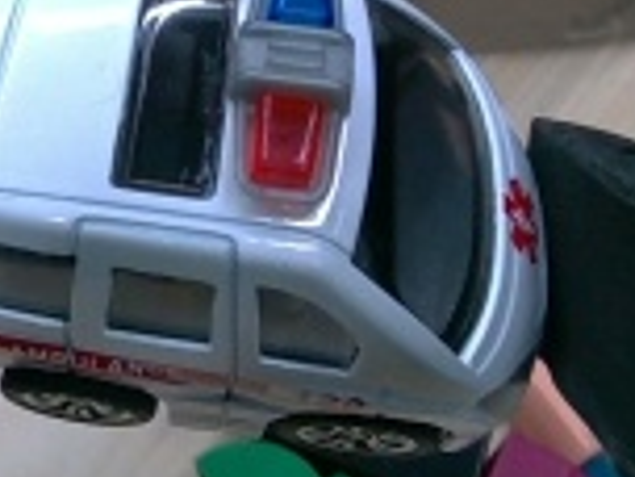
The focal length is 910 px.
The spot at [453, 311] is at a depth of 91 millimetres.
The distance from the camera to the spot at [281, 131] is 80 millimetres.
Measured point to point, the spot at [453, 311] and the spot at [160, 458] are 157 millimetres apart.
The offset in depth of the spot at [628, 39] relative to the spot at [148, 324] is 203 millimetres.
From the spot at [177, 458] to the spot at [281, 131] it is 167 millimetres.
The distance between the lens and the spot at [177, 458] is 231 millimetres.
Along the camera's viewing axis, the spot at [160, 458] is 231 millimetres out.
